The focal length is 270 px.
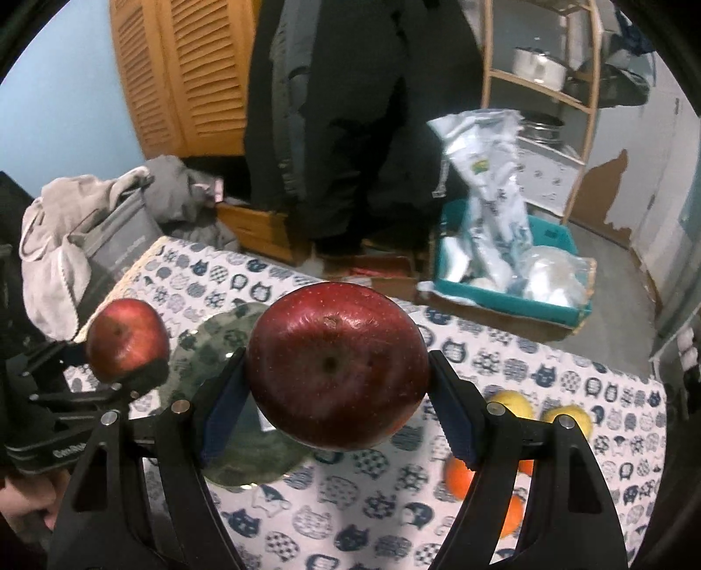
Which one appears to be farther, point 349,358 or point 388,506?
point 388,506

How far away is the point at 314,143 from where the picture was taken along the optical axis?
446mm

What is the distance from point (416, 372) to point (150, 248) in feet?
2.113

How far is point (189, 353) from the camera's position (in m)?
0.372

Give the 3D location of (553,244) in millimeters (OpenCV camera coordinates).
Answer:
(552, -101, 529)

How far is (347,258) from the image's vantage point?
0.856 m

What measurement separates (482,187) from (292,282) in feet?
1.180

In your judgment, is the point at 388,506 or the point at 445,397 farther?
the point at 388,506

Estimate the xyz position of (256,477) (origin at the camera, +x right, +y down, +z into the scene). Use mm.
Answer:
(-97, 228, 249)

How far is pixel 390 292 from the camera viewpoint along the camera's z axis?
0.720 metres

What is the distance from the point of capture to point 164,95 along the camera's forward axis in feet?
1.951

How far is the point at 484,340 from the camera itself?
1.077ft

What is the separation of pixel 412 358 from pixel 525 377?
12.94 inches

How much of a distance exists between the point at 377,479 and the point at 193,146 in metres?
0.994

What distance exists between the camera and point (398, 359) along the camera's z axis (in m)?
0.084

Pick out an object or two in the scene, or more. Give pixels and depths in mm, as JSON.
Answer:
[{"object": "darker red apple", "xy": [337, 366], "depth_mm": 82}]

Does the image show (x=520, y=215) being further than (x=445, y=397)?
Yes

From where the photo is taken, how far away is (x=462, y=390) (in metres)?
0.077
